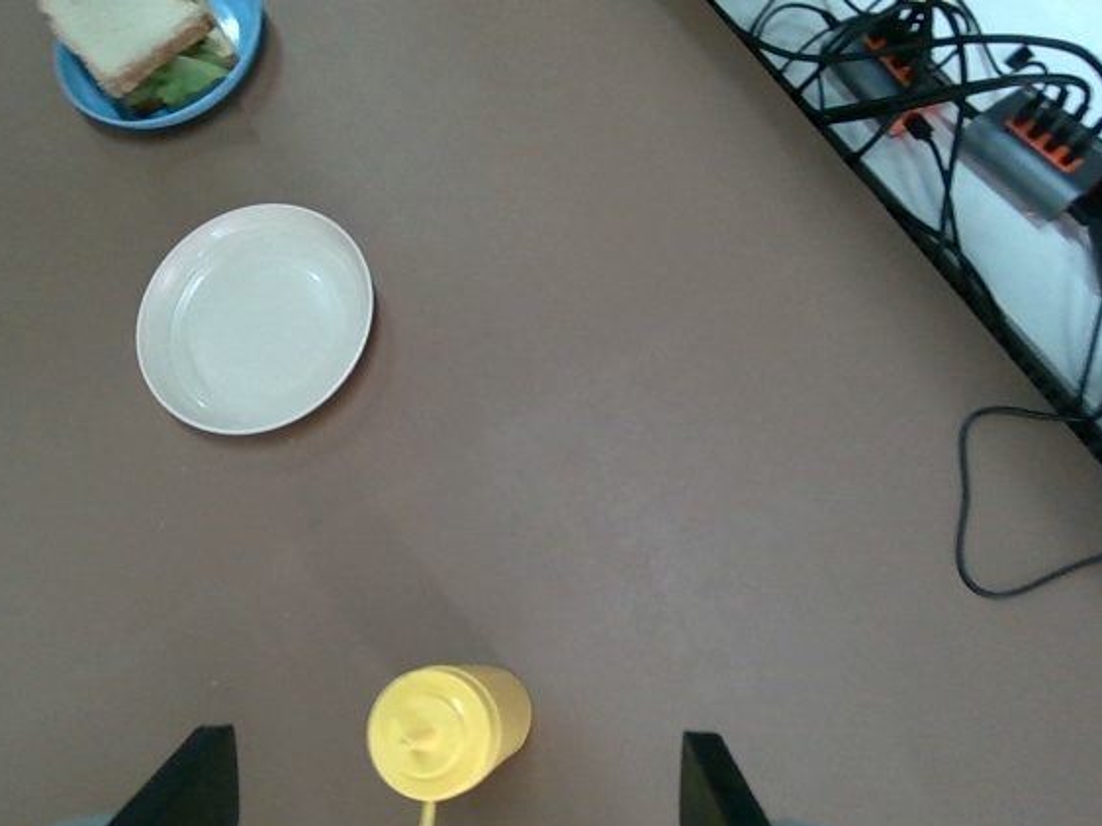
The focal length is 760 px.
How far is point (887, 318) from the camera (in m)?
0.55
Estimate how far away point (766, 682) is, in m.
0.50
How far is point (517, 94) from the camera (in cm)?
64.8
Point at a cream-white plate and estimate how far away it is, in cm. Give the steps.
Location: (257, 308)
Edges: (139, 319), (370, 319)
Apparent size = 370 - 139 = 231 px
Actual size: about 19.5 cm
Distance from the camera = focal length * actual size / apparent size = 760 * 19.5 / 231 = 64.2 cm
